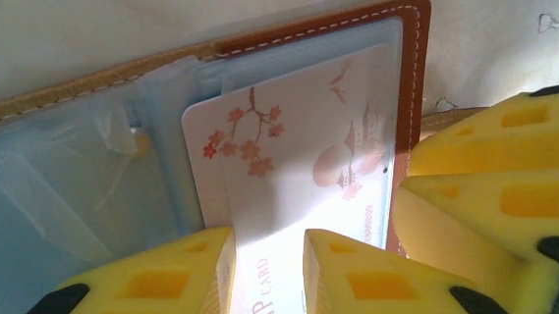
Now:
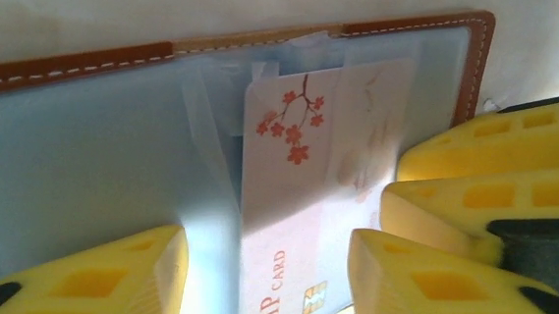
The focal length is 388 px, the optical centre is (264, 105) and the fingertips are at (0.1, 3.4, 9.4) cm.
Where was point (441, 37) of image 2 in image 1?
[370, 32]
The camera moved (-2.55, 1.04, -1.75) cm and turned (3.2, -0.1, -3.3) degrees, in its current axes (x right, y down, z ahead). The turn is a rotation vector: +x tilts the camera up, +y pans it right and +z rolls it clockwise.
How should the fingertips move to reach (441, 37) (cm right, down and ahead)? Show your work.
Match in image 1: (370, 32)
Lens distortion: small
Corrected for the turn = (370, 32) rotated by (-3.2, 0.1, 3.3) degrees = (373, 60)
Parallax in x = 373 − 441 = -68 px
Pixels from centre = 373 − 264 = 109 px
Depth = (focal length × move right − pixels from centre × move ahead) / parallax = (388 × (-2.55) − 109 × (-1.75)) / (-68) = (-989.4 − (-190.75)) / (-68) = -798.65 / (-68) = 11.7 cm
Right of the camera = (x − centre x) × depth / focal length = (441 − 264) × 11.7 / 388 = 5.3 cm
Down from the camera = (y − centre y) × depth / focal length = (37 − 105) × 11.7 / 388 = -2.1 cm
Offset = (right, down, depth) − fingertips = (5.3, -2.1, 11.7) − (0.1, 3.4, 9.4) = (5.2, -5.5, 2.3) cm
If I closed now, would that point be between the fingertips? no
